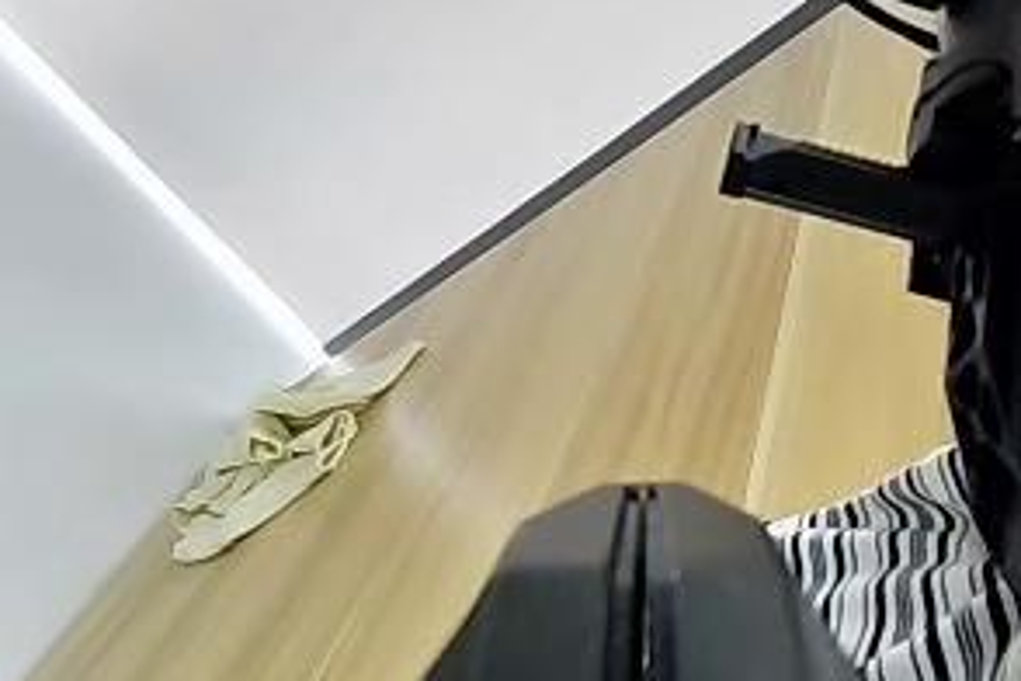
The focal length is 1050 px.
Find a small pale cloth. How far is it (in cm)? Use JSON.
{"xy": [296, 439], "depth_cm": 84.0}
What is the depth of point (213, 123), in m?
0.98
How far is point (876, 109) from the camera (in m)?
0.60
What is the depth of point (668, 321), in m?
0.57
